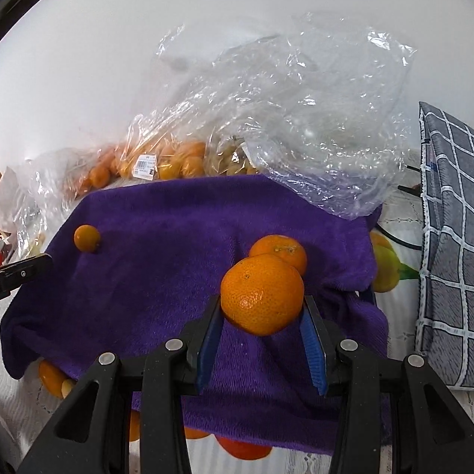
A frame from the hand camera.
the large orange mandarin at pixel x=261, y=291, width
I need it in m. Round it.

0.04 meters

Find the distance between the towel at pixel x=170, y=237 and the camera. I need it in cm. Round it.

22 centimeters

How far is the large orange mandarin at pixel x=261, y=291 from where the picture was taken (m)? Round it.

0.10 meters

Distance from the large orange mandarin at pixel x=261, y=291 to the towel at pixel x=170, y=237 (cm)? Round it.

15 centimeters

